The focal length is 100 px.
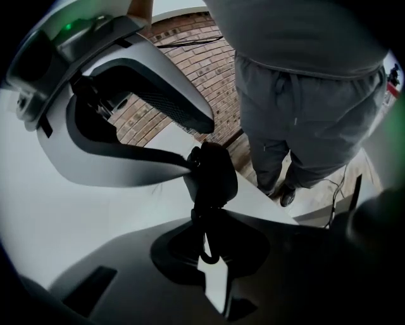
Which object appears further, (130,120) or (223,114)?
(223,114)

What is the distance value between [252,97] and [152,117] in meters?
0.69

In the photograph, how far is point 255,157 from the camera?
1.399ft

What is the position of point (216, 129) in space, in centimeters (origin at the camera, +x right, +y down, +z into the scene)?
(13.7, -35.4, 97.4)

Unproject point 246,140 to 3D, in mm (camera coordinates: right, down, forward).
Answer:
(530, -282, 1112)

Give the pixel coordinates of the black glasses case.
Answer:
[214,175]

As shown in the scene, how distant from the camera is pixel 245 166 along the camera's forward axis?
0.94 metres

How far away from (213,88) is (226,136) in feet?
1.77

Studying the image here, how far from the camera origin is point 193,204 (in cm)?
20.9

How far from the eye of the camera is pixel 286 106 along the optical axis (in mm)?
145

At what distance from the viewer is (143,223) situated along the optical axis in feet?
0.77

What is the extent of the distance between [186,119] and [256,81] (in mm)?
218

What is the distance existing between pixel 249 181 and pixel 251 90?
31.71 inches

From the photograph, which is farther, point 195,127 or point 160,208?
point 160,208

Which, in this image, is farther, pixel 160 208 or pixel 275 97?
pixel 160 208

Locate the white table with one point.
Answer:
(75,222)

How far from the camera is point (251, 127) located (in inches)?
12.09

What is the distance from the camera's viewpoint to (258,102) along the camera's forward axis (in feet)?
0.68

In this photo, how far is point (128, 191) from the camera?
0.36 metres
